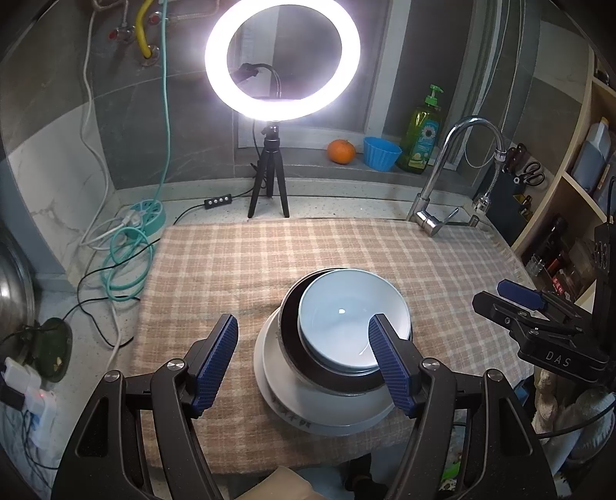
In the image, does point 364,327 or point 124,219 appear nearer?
point 364,327

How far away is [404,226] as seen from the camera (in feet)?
1.723

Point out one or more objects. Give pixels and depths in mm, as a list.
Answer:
- tripod [269,184]: 550 mm
- white plate [269,369]: 235 mm
- checked cloth [239,269]: 386 mm
- dark-rimmed bowl [292,327]: 218 mm
- pale blue bowl [348,319]: 225 mm
- faucet [422,204]: 507 mm

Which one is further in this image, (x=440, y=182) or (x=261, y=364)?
(x=440, y=182)

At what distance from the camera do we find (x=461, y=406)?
60 millimetres

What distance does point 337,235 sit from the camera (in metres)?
0.476

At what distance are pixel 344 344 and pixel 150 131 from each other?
58.0 centimetres

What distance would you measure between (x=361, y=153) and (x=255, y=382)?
2.211ft

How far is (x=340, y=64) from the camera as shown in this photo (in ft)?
1.023

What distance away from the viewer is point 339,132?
625 millimetres

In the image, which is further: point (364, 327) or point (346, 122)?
point (346, 122)

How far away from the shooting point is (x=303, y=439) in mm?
223

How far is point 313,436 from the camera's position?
227 mm

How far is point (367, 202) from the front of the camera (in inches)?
25.12

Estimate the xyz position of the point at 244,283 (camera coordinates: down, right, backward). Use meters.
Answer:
(0.045, -0.094, -0.368)

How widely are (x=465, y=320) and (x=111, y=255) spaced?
0.683 m

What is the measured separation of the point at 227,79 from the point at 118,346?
455mm

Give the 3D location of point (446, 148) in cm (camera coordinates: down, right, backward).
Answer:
(-22.6, 30.3, -39.8)
